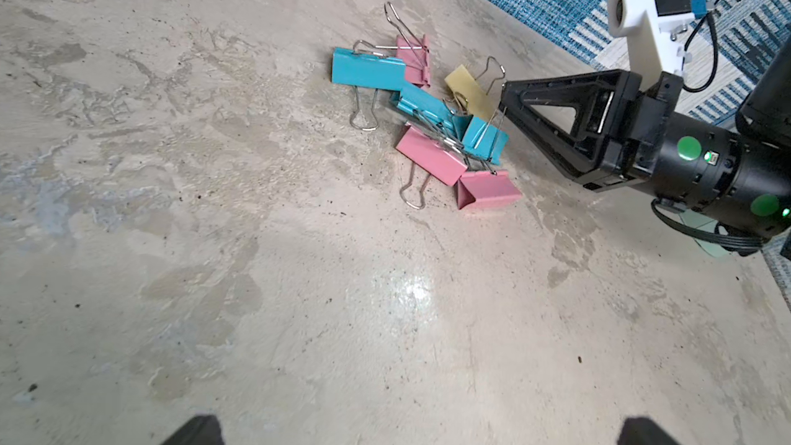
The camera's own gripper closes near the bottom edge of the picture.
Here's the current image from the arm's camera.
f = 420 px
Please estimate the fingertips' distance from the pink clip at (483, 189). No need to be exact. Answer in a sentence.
Right now, the pink clip at (483, 189) is 9 inches from the gripper tips.
